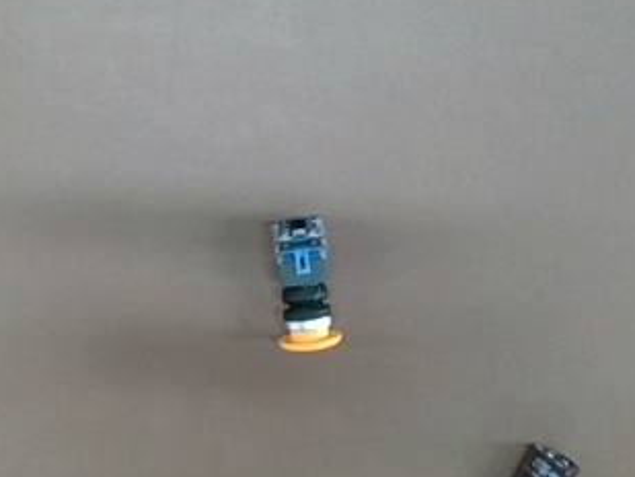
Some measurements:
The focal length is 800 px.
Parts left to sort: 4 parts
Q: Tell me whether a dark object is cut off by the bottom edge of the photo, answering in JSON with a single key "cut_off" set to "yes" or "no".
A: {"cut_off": "yes"}
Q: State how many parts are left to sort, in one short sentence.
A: There are 4 parts left to sort.
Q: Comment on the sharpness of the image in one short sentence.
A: The image is soft and slightly blurry, with little fine detail.
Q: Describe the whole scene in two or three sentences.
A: A push-button switch with an orange mushroom-shaped head, a black collar and a blue and grey body lies on a plain greyish-brown surface. A dark object with pale markings is partly visible at the bottom right edge. The rest of the surface is empty.
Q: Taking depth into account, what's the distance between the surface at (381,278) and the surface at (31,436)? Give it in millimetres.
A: roughly 255 millimetres
